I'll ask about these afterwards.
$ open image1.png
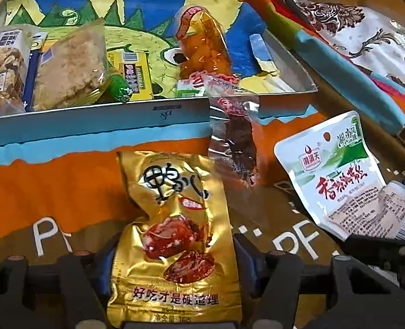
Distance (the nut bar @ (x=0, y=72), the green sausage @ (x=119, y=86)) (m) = 0.11
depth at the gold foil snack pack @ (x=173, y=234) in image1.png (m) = 0.13
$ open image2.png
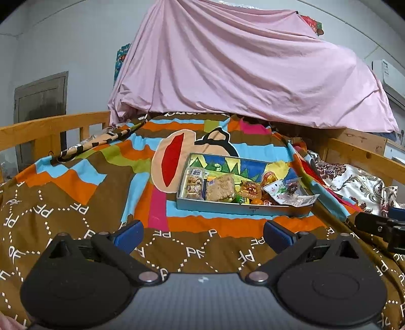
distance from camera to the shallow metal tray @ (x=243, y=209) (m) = 0.43
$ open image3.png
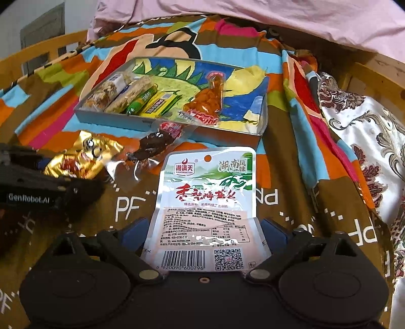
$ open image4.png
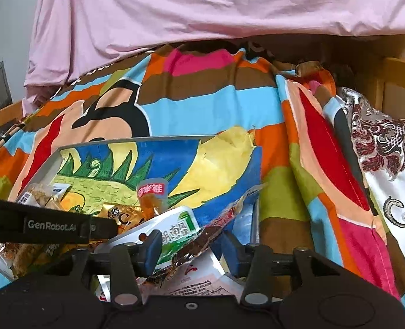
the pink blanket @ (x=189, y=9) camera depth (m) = 0.43
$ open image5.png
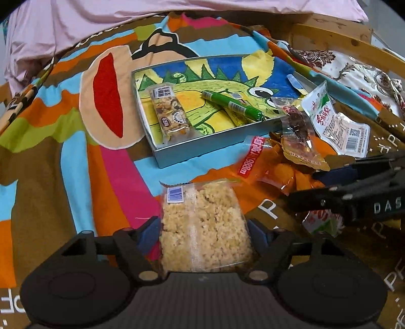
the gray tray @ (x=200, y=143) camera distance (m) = 0.23
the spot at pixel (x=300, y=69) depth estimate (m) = 0.37
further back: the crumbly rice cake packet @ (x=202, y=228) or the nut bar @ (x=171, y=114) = nut bar
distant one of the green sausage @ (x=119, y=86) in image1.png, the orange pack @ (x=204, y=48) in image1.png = orange pack
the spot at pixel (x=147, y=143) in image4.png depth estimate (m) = 0.32
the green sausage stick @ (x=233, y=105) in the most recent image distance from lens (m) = 0.26
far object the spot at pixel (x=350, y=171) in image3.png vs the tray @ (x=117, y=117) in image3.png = tray @ (x=117, y=117) in image3.png
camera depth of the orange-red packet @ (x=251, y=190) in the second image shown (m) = 0.51
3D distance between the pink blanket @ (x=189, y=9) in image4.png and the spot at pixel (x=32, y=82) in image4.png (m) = 0.58
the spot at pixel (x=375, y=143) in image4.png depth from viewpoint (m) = 0.24
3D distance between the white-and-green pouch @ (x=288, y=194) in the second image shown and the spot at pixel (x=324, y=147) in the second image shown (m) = 0.56
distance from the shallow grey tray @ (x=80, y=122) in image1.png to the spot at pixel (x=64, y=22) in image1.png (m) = 0.21
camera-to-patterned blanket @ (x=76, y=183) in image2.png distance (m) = 0.32
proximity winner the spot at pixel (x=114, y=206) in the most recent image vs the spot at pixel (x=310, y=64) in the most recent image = spot at pixel (x=114, y=206) in the most recent image
